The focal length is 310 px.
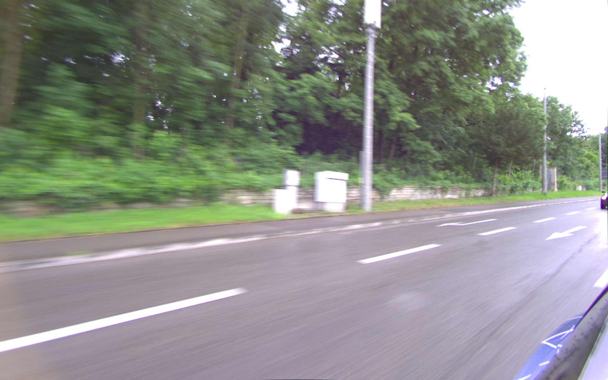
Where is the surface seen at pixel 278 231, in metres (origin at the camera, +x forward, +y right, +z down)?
(9.29, -0.63, 1.29)

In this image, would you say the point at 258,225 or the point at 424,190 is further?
the point at 424,190

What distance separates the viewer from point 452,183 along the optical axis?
23.9 metres

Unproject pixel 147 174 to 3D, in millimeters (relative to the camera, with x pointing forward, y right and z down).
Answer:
(10704, -5192, -401)

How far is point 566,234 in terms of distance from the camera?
986 cm

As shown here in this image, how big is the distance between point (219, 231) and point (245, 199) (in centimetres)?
441

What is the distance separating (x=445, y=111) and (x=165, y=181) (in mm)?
22348

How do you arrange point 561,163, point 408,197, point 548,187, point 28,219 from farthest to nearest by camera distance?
point 561,163 → point 548,187 → point 408,197 → point 28,219

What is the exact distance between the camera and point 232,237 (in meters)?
8.23

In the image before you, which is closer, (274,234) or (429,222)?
(274,234)

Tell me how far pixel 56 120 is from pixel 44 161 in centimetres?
148

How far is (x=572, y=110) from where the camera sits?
4607cm

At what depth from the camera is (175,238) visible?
25.8ft

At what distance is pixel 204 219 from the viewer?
1040 cm

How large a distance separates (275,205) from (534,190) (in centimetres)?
3714

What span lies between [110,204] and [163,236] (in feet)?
11.2

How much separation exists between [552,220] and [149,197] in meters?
16.8

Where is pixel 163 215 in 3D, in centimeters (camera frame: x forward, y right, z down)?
(1022, -443, 92)

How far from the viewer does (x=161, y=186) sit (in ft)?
35.6

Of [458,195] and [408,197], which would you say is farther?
[458,195]

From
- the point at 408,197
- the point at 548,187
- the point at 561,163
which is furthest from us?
the point at 561,163

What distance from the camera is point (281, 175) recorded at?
1499 cm

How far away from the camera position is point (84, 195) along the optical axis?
961cm
